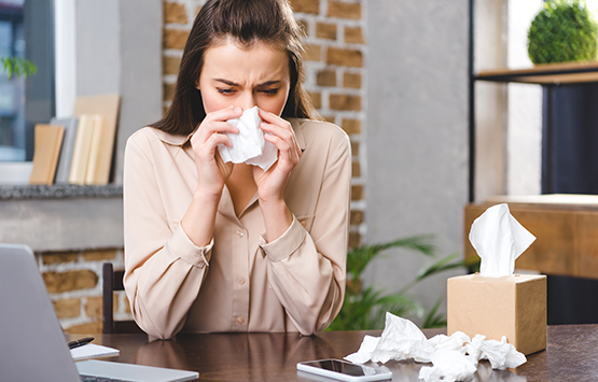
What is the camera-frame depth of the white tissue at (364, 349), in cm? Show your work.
Edge pixels: (378, 337), (353, 363)
Physical size parallel to the image plane ~ 5.0 cm
Size in pixels = sqrt((378 - 353)**2 + (363 - 337)**2) = 36 px
Focal length ~ 690 px
Distance = focal length * physical size / size in pixels = 690 * 5.0 / 36 = 95.8 cm
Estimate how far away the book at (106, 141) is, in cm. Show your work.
Edge pixels: (104, 94), (92, 184)
Physical size parallel to the image plane ~ 30.0 cm
Size in pixels = sqrt((104 - 92)**2 + (184 - 94)**2) = 91 px
Distance = focal length * physical size / size in pixels = 690 * 30.0 / 91 = 227.5 cm
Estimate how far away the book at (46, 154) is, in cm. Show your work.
Edge pixels: (49, 124), (43, 184)
Physical size parallel to the image plane ~ 19.9 cm
Size in pixels = sqrt((49 - 43)**2 + (184 - 124)**2) = 60 px
Distance = focal length * physical size / size in pixels = 690 * 19.9 / 60 = 228.8 cm
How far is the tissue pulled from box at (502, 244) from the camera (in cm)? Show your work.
Edge pixels: (472, 223), (513, 272)
Physical size parallel to the image plane ~ 9.4 cm
Size in pixels = sqrt((513 - 472)**2 + (272 - 223)**2) = 64 px
Distance = focal length * physical size / size in pixels = 690 * 9.4 / 64 = 101.3 cm
